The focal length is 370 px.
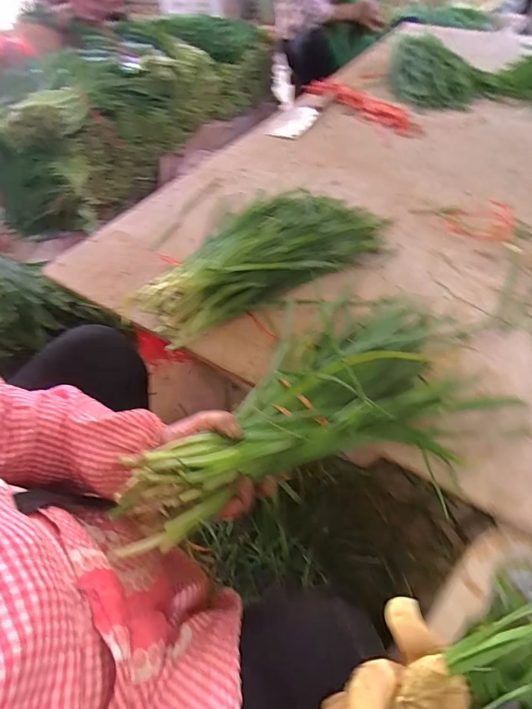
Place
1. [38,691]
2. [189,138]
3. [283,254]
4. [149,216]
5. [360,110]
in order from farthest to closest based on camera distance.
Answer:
[189,138] > [360,110] > [149,216] > [283,254] > [38,691]

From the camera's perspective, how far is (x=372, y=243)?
25.42 inches

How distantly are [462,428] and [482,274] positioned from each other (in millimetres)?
298

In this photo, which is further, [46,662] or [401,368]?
[401,368]

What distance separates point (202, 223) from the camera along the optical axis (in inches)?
27.52

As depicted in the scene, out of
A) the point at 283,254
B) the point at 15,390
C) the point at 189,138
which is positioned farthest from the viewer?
the point at 189,138

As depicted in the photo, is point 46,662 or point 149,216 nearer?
point 46,662

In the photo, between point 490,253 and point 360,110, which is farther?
point 360,110

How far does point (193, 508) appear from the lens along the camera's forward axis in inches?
12.82

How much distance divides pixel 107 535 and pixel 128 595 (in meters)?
0.06

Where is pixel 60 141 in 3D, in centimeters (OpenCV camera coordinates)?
(-63.4, -65.5, 113.1)

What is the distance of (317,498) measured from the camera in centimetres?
75.1

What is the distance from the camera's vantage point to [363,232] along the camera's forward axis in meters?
0.66

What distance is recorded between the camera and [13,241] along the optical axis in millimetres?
1352

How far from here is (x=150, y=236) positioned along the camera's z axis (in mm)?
707

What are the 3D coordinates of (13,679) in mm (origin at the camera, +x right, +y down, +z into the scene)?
(-99, 128, 146)

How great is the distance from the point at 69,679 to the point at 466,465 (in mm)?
384

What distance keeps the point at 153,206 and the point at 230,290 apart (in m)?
0.36

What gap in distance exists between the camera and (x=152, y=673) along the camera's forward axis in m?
0.27

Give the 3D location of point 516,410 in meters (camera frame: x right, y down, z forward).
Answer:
(0.296, 0.066, 0.439)

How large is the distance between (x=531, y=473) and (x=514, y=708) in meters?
0.27

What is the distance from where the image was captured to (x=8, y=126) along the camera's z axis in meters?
1.19

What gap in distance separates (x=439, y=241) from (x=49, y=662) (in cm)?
72.7
